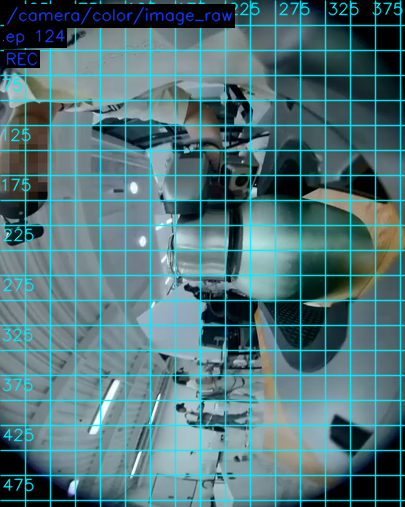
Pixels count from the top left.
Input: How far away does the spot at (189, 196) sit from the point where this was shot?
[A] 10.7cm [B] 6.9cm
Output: [B] 6.9cm
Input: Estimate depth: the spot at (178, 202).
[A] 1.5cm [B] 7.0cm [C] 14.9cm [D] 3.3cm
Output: [B] 7.0cm
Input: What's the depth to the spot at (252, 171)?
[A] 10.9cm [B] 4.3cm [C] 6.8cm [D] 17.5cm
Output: [A] 10.9cm
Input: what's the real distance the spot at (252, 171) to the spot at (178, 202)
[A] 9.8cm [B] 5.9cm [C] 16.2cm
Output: [A] 9.8cm
